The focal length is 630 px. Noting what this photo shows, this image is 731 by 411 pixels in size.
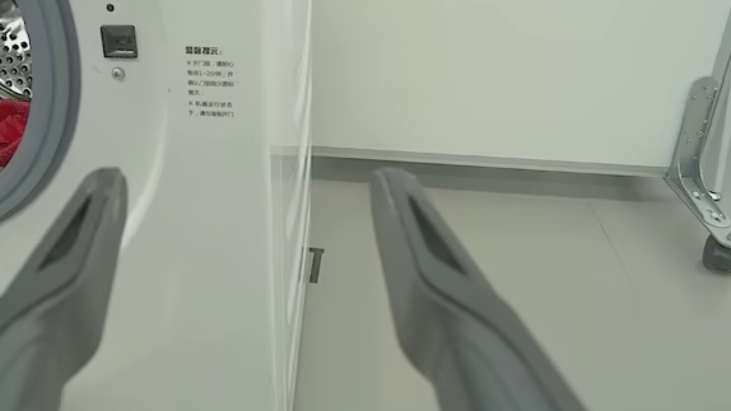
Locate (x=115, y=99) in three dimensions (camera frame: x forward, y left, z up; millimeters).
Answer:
(374, 159, 68)

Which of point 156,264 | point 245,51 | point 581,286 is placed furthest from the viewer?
point 581,286

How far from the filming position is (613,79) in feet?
3.32

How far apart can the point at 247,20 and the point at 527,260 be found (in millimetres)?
726

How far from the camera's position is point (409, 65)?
997 mm

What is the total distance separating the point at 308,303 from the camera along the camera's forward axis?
852 mm

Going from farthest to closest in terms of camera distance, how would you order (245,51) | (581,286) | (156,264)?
(581,286)
(156,264)
(245,51)

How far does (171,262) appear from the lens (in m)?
0.42

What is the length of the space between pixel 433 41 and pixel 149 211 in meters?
0.68

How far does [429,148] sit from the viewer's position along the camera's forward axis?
42.05 inches

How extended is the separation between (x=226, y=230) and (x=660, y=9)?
797 millimetres

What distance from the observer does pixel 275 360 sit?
0.48 metres

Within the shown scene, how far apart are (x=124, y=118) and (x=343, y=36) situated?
2.095 ft

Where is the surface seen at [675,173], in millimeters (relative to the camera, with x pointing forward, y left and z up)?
(1082, -467, 52)

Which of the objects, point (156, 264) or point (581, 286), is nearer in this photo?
point (156, 264)

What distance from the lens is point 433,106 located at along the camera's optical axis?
40.57 inches

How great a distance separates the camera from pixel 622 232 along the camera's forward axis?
106.5 cm

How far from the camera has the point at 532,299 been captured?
89.8cm

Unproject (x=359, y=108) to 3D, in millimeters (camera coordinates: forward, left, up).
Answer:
(1033, 12, 159)

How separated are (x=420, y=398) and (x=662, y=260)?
1.539 feet

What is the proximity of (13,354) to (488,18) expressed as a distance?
965 mm
